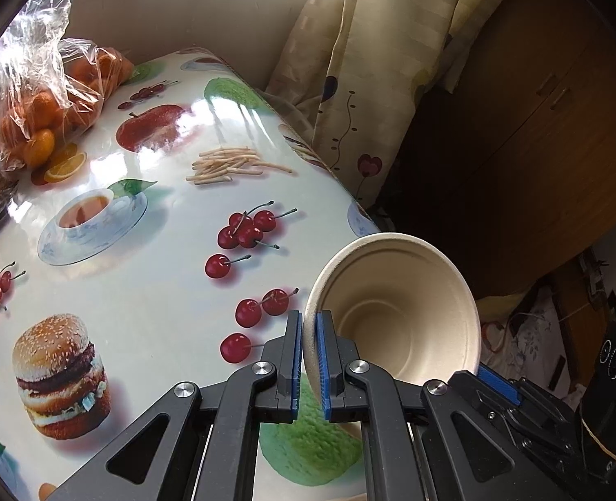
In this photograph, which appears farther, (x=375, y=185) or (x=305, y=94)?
(x=305, y=94)

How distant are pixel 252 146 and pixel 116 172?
0.443 feet

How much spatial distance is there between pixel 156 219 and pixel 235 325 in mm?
101

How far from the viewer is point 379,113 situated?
33.4cm

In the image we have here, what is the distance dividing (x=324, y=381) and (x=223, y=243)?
0.130 metres

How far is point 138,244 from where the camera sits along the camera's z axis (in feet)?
0.500

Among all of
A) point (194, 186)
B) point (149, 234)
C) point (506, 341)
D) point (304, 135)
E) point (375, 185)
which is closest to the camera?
point (149, 234)

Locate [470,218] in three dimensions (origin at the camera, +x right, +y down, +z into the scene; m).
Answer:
(0.515, -0.103, 0.673)

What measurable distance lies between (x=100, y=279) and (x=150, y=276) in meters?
0.041

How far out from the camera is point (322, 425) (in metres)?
0.138

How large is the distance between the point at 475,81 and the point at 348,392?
84.5 centimetres

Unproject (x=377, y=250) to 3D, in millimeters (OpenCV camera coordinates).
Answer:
(45, 0, 160)

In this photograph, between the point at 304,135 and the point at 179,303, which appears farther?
the point at 304,135

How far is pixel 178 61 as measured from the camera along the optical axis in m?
0.271

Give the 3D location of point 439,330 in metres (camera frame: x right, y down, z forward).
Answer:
(0.099, 0.060, 0.164)

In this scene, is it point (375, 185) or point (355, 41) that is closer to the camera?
point (355, 41)

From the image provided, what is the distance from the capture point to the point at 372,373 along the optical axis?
76 mm

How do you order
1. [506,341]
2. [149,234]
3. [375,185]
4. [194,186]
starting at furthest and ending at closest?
[506,341], [375,185], [194,186], [149,234]

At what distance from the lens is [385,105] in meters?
0.323

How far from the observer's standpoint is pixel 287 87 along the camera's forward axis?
1.577ft

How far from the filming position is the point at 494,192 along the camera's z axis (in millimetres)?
585

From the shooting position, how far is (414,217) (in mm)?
808

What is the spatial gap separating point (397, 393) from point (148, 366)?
0.140m
